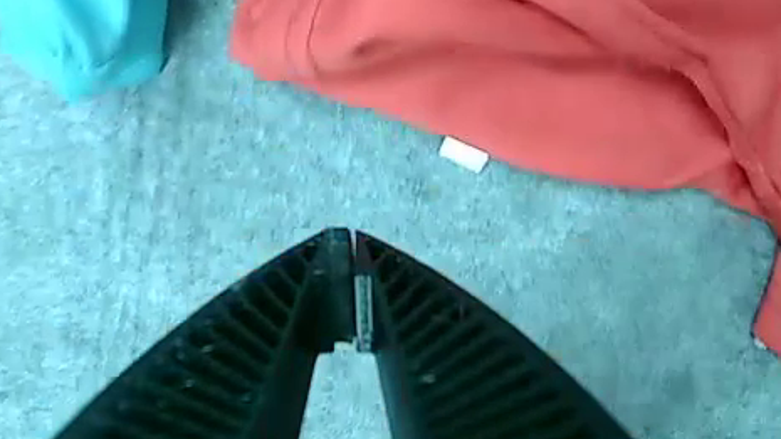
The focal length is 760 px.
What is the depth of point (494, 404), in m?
0.090
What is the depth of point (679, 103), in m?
0.233
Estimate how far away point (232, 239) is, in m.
0.247
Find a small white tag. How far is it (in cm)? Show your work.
Location: (459, 152)
Edges: (442, 146), (485, 164)
Span in the image = sqrt((485 - 442)^2 + (164 - 146)^2) = 47 px
True span ≈ 1.5 cm
Depth = focal length * true span / span in the image = 760 * 1.5 / 47 = 24.3 cm
